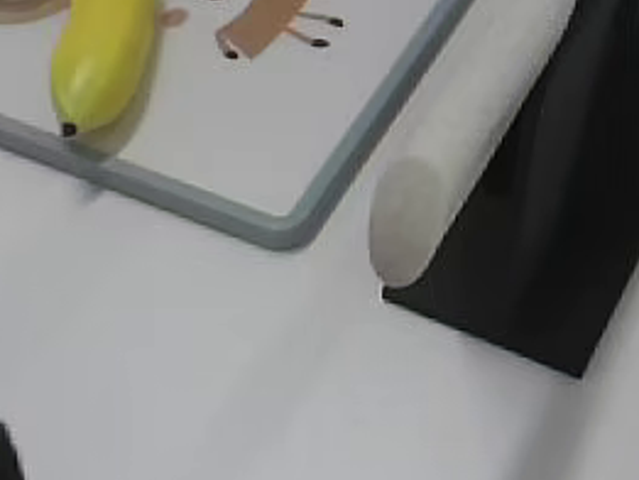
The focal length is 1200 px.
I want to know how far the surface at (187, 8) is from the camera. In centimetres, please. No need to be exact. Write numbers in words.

fifty-three centimetres

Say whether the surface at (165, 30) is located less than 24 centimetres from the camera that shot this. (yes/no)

no

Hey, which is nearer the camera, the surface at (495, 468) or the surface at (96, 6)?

the surface at (495, 468)

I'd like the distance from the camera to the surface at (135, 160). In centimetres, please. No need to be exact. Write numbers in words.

forty-seven centimetres

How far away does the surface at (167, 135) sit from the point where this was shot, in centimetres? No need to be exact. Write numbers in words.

forty-eight centimetres

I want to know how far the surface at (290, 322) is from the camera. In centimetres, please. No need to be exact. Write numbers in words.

forty-three centimetres

